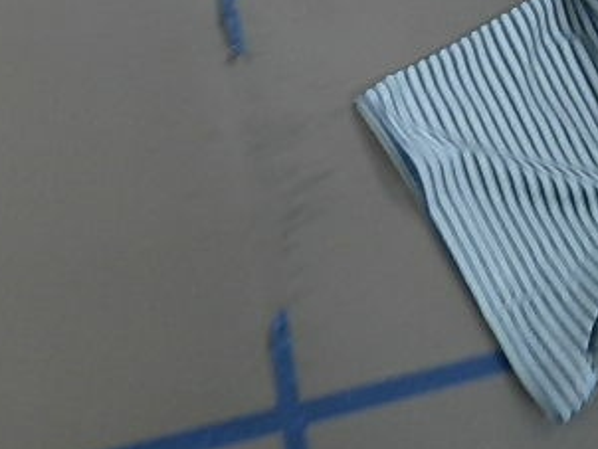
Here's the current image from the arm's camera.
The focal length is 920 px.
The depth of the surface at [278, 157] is 0.387 m.
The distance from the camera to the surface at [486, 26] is 0.421 m.
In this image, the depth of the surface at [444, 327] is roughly 0.405 m.
